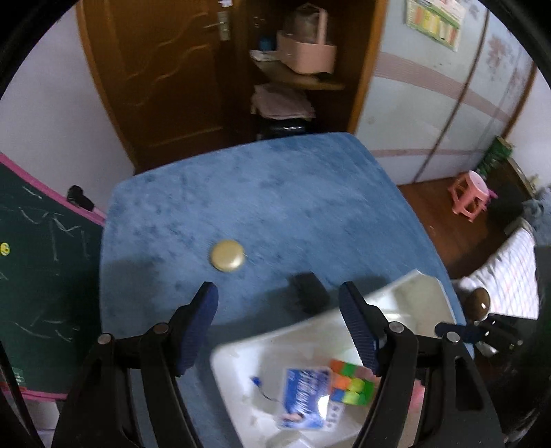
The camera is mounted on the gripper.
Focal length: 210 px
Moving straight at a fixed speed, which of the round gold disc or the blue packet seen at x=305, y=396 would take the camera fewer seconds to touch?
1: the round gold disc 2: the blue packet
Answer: 2
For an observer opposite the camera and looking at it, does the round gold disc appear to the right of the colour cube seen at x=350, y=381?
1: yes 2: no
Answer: 1
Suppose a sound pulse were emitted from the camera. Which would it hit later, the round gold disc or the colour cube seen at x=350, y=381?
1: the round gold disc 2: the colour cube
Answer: 1
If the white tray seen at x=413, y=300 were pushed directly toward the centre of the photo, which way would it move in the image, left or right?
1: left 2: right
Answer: 1
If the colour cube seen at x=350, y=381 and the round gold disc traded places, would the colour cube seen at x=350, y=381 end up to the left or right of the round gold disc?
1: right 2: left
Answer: 2
